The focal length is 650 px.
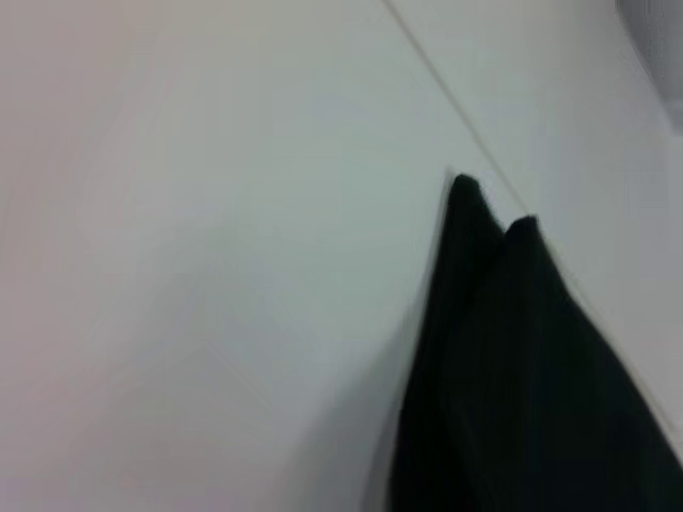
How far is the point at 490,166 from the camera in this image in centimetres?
35.3

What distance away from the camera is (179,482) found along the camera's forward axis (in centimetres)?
14.9

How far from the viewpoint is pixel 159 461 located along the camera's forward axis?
0.147 metres

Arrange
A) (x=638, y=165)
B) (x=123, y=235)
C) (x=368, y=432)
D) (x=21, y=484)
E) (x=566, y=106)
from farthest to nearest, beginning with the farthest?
1. (x=638, y=165)
2. (x=566, y=106)
3. (x=368, y=432)
4. (x=123, y=235)
5. (x=21, y=484)

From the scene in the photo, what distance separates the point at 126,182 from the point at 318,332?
75 mm

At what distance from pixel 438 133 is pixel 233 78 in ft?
0.439

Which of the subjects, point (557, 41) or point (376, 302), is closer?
point (376, 302)

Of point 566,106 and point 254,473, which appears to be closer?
point 254,473

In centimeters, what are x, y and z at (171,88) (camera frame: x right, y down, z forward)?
(-4.7, -4.9, 18.7)

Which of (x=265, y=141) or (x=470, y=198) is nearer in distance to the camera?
(x=265, y=141)

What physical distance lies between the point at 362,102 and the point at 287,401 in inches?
5.42

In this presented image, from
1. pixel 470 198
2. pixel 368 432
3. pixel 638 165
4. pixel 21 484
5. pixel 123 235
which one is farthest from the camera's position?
pixel 638 165

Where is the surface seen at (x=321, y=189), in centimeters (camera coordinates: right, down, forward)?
(-0.4, -2.5, 22.9)

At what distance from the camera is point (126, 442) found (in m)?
0.142

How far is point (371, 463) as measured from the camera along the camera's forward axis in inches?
8.10

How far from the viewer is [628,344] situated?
1.500 feet

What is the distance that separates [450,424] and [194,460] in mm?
114

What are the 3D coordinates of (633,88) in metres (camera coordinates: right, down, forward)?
(0.347, -0.200, 0.764)

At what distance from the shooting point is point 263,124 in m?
0.215

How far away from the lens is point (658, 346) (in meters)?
0.525

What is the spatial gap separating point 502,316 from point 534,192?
0.129 m

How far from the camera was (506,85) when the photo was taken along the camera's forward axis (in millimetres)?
408

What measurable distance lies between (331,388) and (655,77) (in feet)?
2.800
